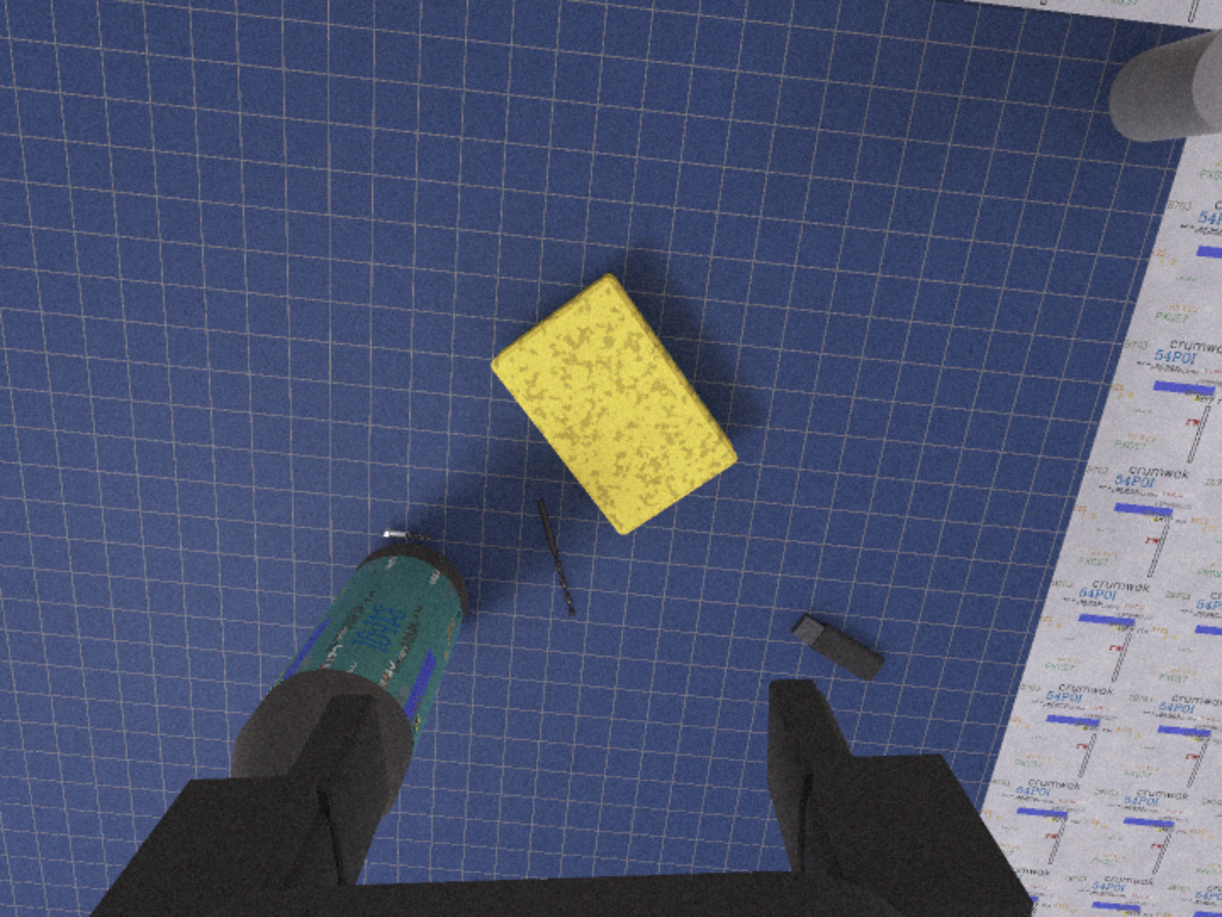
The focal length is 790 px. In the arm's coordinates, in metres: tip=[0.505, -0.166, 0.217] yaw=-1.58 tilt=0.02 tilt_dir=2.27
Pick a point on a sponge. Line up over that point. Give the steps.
Sponge: pixel (615, 405)
Where the gripper would land: (599, 446)
Offset right in the picture ≈ 0.008 m
Offset up in the picture ≈ 0.018 m
Picture right, in the arm's axes = (cos(yaw), sin(yaw)) = (cos(-1.58), sin(-1.58)) = (-0.009, -1.000)
Picture up, in the arm's axes = (-sin(yaw), cos(yaw)) = (1.000, -0.009)
Move = offset right × picture right + offset up × picture up = 0.008 × (-0.009, -1.000) + 0.018 × (1.000, -0.009) = (0.018, -0.008) m
New position = tip + move = (0.505, -0.166) + (0.018, -0.008) = (0.523, -0.174) m
Length of the move = √(0.018² + (-0.008)²) = 0.01970 m
Lined up already (within 0.02 m)? 0.01970 < 0.02, so yes
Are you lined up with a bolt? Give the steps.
Bolt: pixel (404, 534)
Where the gripper would land: (599, 446)
Offset right in the picture ≈ -0.098 m
Offset up in the picture ≈ -0.049 m
Picture right, in the arm's axes = (cos(yaw), sin(yaw)) = (cos(-1.58), sin(-1.58)) = (-0.009, -1.000)
Picture up, in the arm's axes = (-sin(yaw), cos(yaw)) = (1.000, -0.009)
Move = offset right × picture right + offset up × picture up = -0.098 × (-0.009, -1.000) + (-0.049) × (1.000, -0.009) = (-0.048, 0.098) m
New position = tip + move = (0.505, -0.166) + (-0.048, 0.098) = (0.457, -0.068) m
Length of the move = √((-0.048)² + 0.098²) = 0.109 m
Lined up (within 0.02 m)? 0.109 ≥ 0.02, so no
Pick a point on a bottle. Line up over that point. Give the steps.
Bottle: pixel (365, 654)
Where the gripper would land: (599, 446)
Offset right in the picture ≈ -0.088 m
Offset up in the picture ≈ -0.057 m
Picture right, in the arm's axes = (cos(yaw), sin(yaw)) = (cos(-1.58), sin(-1.58)) = (-0.009, -1.000)
Picture up, in the arm's axes = (-sin(yaw), cos(yaw)) = (1.000, -0.009)
Move = offset right × picture right + offset up × picture up = -0.088 × (-0.009, -1.000) + (-0.057) × (1.000, -0.009) = (-0.056, 0.089) m
New position = tip + move = (0.505, -0.166) + (-0.056, 0.089) = (0.449, -0.077) m
Length of the move = √((-0.056)² + 0.089²) = 0.105 m
Lined up already (within 0.02 m)? 0.105 ≥ 0.02, so no
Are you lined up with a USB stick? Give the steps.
USB stick: pixel (839, 647)
Where the gripper would land: (599, 446)
Offset right in the picture ≈ 0.115 m
Offset up in the picture ≈ -0.116 m
Picture right, in the arm's axes = (cos(yaw), sin(yaw)) = (cos(-1.58), sin(-1.58)) = (-0.009, -1.000)
Picture up, in the arm's axes = (-sin(yaw), cos(yaw)) = (1.000, -0.009)
Move = offset right × picture right + offset up × picture up = 0.115 × (-0.009, -1.000) + (-0.116) × (1.000, -0.009) = (-0.117, -0.114) m
New position = tip + move = (0.505, -0.166) + (-0.117, -0.114) = (0.388, -0.280) m
Length of the move = √((-0.117)² + (-0.114)²) = 0.163 m
Lined up (within 0.02 m)? 0.163 ≥ 0.02, so no
